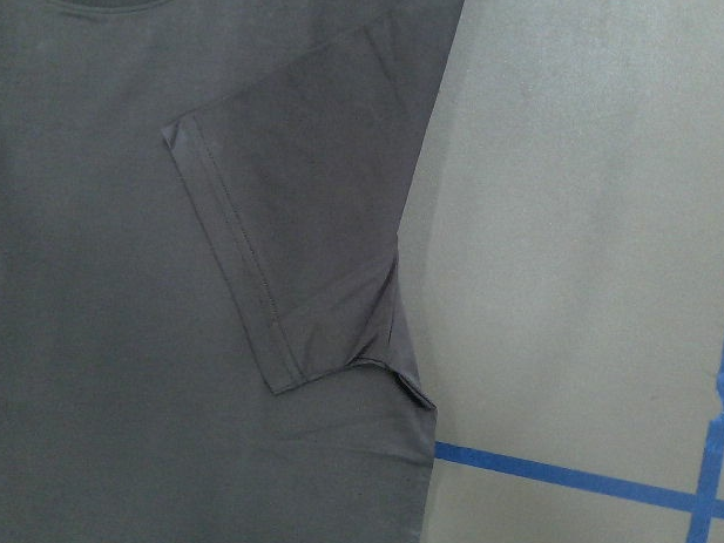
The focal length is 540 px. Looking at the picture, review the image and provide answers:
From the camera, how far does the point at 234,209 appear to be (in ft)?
1.070

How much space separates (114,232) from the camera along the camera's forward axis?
1.112ft

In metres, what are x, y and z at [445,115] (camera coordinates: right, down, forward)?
(0.047, -0.089, 0.307)

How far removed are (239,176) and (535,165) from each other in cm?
17.1

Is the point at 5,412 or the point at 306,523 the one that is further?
the point at 5,412

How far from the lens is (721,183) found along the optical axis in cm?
28.3

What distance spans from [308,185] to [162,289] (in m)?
0.110

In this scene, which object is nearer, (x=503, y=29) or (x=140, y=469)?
(x=503, y=29)

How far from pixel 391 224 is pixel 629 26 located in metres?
0.167

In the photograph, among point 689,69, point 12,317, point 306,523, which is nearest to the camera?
point 689,69

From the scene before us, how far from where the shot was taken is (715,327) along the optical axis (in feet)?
0.930

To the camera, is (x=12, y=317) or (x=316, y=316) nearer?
(x=316, y=316)

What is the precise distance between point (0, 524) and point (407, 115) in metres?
0.366

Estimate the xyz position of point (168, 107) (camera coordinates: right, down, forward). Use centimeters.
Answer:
(-11.9, -10.1, 33.4)

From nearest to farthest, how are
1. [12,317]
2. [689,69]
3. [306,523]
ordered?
[689,69] → [306,523] → [12,317]

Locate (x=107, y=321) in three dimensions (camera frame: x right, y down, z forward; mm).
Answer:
(-159, 31, 339)

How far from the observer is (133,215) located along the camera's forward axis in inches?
13.27

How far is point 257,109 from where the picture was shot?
1.064 feet

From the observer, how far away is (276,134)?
32.2 centimetres

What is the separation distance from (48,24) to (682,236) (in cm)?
40.2

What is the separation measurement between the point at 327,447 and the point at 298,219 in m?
0.134

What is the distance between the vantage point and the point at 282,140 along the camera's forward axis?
322 millimetres

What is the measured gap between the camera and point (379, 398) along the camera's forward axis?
0.310 metres
